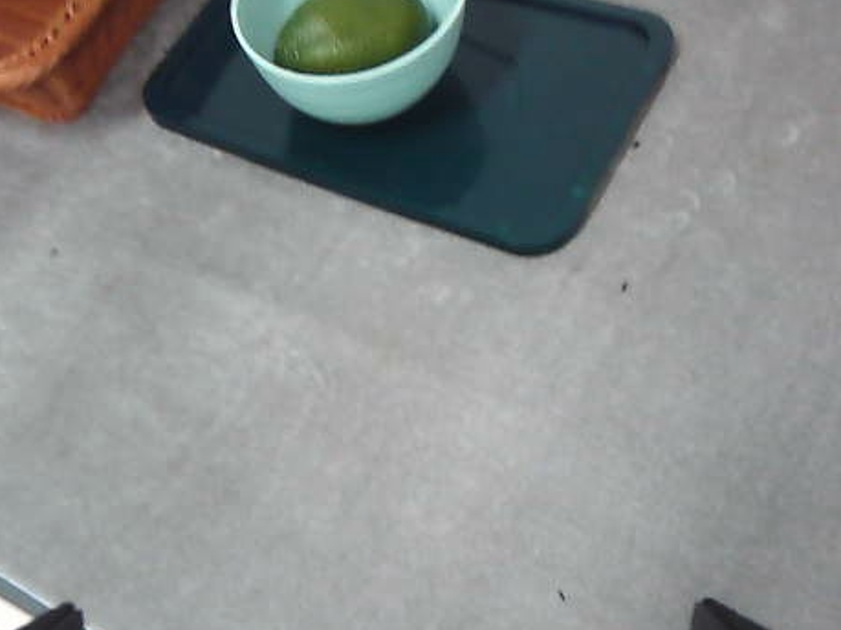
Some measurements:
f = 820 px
Query: In the approach direction, what's the distance between the fingertips and the teal bowl located at 369,94? Answer in millimetres.
Result: Around 325 mm.
Query: Ignoring left-right and up-down, how far ahead of the fingers along the tool axis is the dark tray located at 504,156? Answer in millimetres.
Result: Around 347 mm.
Query: Teleop question: on the wrist feed, do I drive up or down to aim at the teal bowl located at 369,94?
Result: Up.
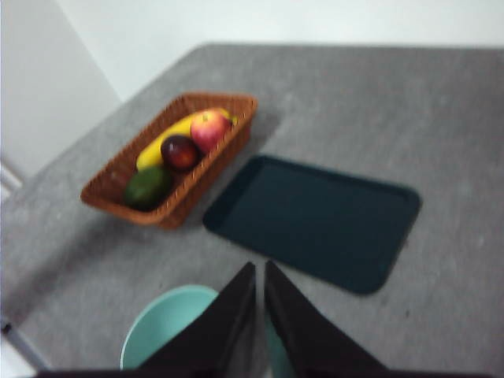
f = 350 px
Query: In the approach direction, what's the distance between the fingertips and the bowl located at 176,309? Answer in millimetres.
Result: Around 215 mm.
Query: Teleop question: on the wrist feed, do I drive up or down to aim at the bowl located at 176,309?
Result: Down.
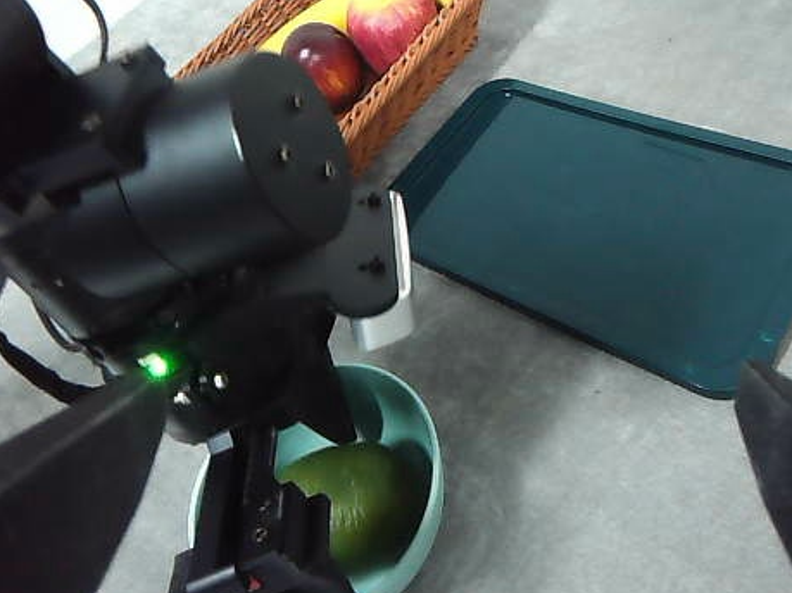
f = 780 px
Query: In the approach direction, what's the distance between the fingertips and the dark green tray located at 668,242? Answer in millimetres.
Result: Around 304 mm.
Query: Teleop question: on the wrist feed, do I drive up or down to aim at the bowl located at 392,418?
Result: Down.
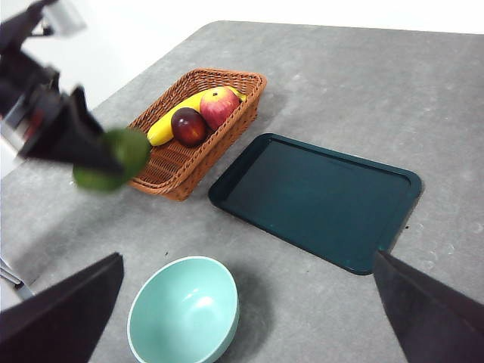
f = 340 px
Query: In the approach direction, what's the distance between the fingertips and the dark green tray located at 340,206? Answer in millimetres.
Result: Around 302 mm.
Query: Teleop question: on the wrist feed, do I drive up or down to aim at the bowl located at 184,313?
Result: Down.
